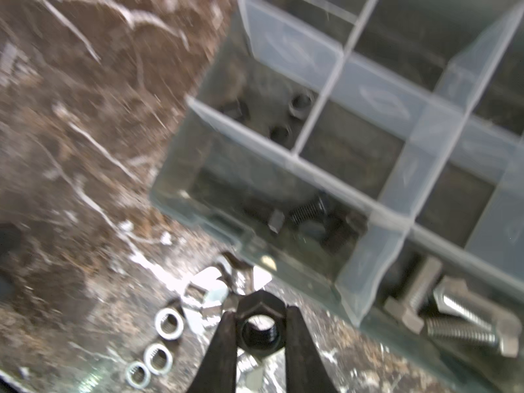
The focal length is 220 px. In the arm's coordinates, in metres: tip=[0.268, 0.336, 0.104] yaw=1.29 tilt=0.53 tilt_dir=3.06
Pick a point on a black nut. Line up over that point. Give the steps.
Black nut: pixel (260, 339)
Going straight down, the gripper lands at: (258, 322)
Gap right in the picture ≈ 0.002 m
Gap up in the picture ≈ -0.004 m
Picture right, in the arm's axes = (cos(yaw), sin(yaw)) = (cos(1.29), sin(1.29)) = (0.277, 0.961)
Picture up, in the arm's axes = (-sin(yaw), cos(yaw)) = (-0.961, 0.277)
Move = gap right × picture right + gap up × picture up = 0.002 × (0.277, 0.961) + (-0.004) × (-0.961, 0.277) = (0.004, 0.001) m
Goal = tip + move = (0.268, 0.336) + (0.004, 0.001) = (0.272, 0.337) m
Distance to move = √(0.004² + 0.001²) = 0.004 m
Lined up before moving (within 0.02 m)? 0.004 < 0.02, so yes
